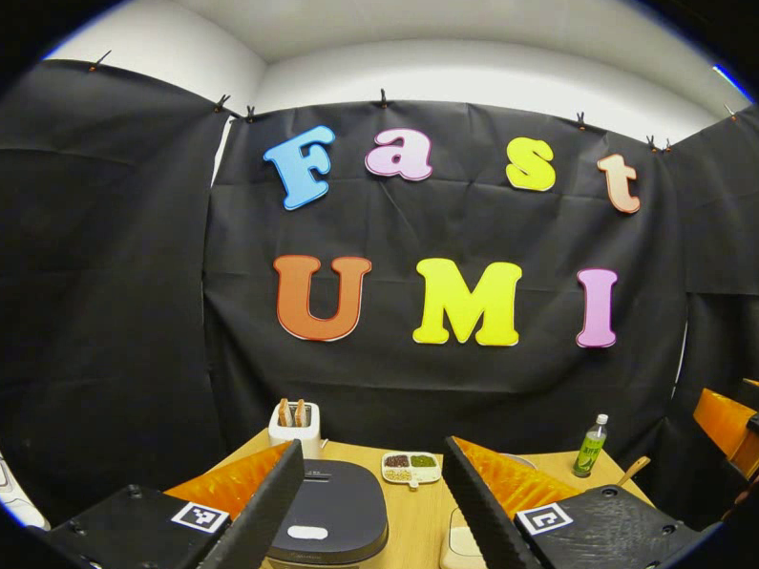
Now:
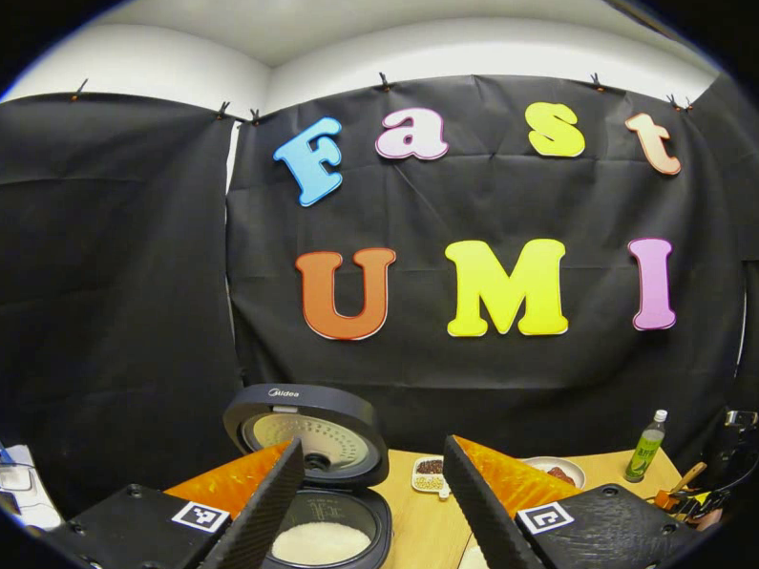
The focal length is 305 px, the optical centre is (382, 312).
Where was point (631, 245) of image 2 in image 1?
[580, 274]
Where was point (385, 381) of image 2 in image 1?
[351, 381]
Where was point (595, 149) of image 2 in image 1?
[563, 185]
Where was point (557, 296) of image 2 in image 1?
[511, 313]
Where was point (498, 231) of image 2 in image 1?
[466, 252]
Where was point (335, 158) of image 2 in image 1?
[324, 166]
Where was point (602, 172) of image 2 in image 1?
[566, 206]
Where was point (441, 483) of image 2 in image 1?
[410, 476]
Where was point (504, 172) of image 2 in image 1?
[478, 199]
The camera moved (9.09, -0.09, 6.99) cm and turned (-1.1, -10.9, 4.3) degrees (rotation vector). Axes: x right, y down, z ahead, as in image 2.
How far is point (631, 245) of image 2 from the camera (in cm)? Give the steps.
Match in image 1: (580, 274)
Lens distortion: too large to triangulate
Estimated depth ≈ 62.3 cm
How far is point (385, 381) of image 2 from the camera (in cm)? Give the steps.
Match in image 1: (351, 381)
Lens distortion: too large to triangulate
Estimated depth ≈ 87.4 cm
